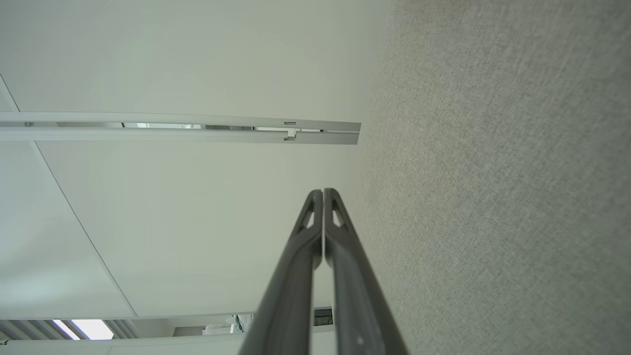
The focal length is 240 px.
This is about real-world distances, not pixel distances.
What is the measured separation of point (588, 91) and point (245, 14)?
67.1cm

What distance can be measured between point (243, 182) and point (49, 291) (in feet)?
3.701

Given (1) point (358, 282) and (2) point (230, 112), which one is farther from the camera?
(2) point (230, 112)

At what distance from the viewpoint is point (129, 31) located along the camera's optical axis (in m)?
0.581

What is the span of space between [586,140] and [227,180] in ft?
2.796

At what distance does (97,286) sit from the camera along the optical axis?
3.555ft

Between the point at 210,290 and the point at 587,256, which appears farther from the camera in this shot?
the point at 210,290

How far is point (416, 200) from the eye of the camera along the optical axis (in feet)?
0.753

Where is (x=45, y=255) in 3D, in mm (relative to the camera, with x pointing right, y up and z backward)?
(-1124, -324, -947)

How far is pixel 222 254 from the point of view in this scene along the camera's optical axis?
1.036 metres

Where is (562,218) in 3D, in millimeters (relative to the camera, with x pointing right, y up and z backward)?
(118, -20, -113)

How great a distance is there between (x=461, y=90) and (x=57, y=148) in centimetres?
106.2

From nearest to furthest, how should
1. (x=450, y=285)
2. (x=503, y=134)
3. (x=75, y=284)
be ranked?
(x=503, y=134)
(x=450, y=285)
(x=75, y=284)

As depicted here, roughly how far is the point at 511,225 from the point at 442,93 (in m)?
0.113

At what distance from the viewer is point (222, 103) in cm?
69.8

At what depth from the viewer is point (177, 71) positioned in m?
0.642

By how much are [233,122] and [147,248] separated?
67.9 cm

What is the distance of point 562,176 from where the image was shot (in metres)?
0.113

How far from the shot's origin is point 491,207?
0.495 feet

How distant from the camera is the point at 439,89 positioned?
0.658 ft

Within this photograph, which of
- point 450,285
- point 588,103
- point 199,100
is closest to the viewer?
point 588,103

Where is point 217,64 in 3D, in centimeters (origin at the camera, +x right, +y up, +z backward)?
(-26.2, 29.8, -64.2)

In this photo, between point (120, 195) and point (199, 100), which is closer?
point (199, 100)
